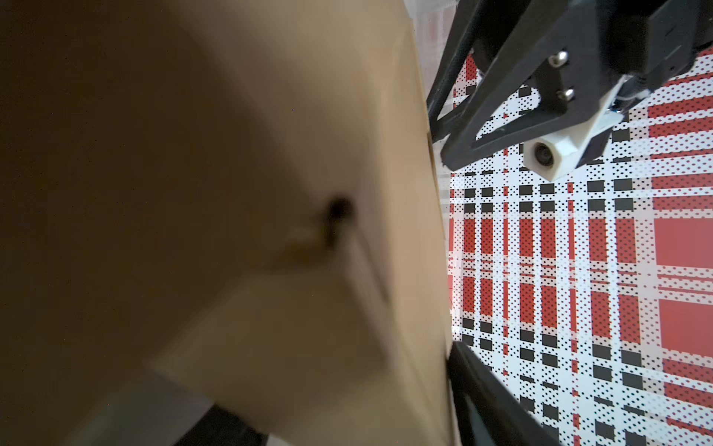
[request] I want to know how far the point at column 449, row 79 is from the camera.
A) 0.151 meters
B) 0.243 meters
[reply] A) 0.151 meters
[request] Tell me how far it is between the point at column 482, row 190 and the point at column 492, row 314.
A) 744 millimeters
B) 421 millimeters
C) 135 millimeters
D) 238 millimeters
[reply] D) 238 millimeters
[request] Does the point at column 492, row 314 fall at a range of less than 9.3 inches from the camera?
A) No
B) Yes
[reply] A) No
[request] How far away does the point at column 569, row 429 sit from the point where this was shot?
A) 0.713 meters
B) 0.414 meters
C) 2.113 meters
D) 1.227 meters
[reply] B) 0.414 meters
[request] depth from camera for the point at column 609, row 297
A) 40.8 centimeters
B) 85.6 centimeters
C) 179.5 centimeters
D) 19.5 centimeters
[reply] A) 40.8 centimeters
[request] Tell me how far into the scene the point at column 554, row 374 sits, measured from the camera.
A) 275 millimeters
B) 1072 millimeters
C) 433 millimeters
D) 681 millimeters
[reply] C) 433 millimeters
